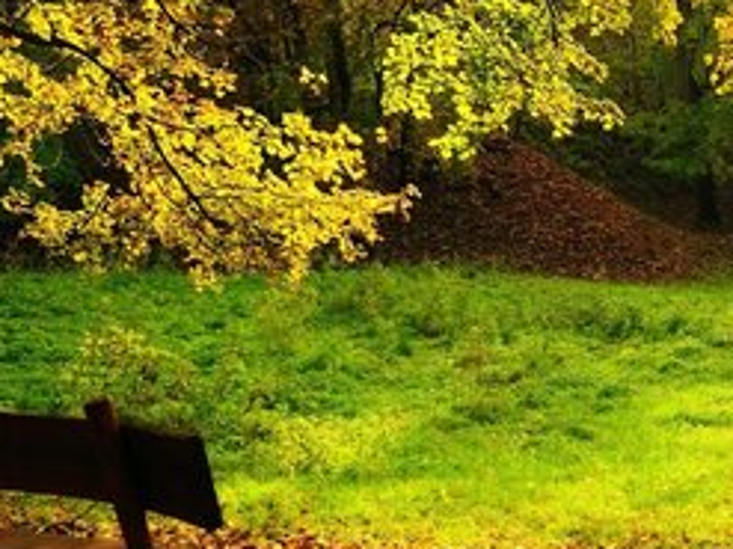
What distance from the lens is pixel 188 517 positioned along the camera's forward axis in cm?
565

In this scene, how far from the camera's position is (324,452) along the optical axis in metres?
14.5

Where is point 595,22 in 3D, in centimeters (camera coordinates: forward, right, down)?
(1016, 161, -179)

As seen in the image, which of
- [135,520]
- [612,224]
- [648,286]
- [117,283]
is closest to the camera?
[135,520]

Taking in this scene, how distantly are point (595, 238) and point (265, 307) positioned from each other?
1400 centimetres

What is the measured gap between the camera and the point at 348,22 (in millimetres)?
27898

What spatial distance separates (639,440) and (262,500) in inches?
164

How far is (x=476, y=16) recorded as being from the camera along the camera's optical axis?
10976 millimetres

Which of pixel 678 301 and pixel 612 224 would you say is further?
pixel 612 224

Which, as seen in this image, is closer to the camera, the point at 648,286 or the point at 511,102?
the point at 511,102

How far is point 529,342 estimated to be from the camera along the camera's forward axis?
20007mm

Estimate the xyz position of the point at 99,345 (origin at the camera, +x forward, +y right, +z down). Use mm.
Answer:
(15824, -2790, 745)

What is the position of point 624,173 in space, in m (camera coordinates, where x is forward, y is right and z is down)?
(39.78, 7.14, -2.79)

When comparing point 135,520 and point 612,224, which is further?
point 612,224

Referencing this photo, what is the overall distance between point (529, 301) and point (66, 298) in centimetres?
696

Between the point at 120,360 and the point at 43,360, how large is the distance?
2.91 metres

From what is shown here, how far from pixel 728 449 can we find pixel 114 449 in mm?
9664

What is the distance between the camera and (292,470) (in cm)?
1417

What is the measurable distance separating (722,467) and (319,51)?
1834 centimetres

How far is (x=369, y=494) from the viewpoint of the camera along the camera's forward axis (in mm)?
13183

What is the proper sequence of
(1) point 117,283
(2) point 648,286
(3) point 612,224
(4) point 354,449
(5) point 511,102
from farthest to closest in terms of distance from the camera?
(3) point 612,224
(2) point 648,286
(1) point 117,283
(4) point 354,449
(5) point 511,102

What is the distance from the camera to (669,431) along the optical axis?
15169 mm

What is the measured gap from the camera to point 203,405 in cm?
1591
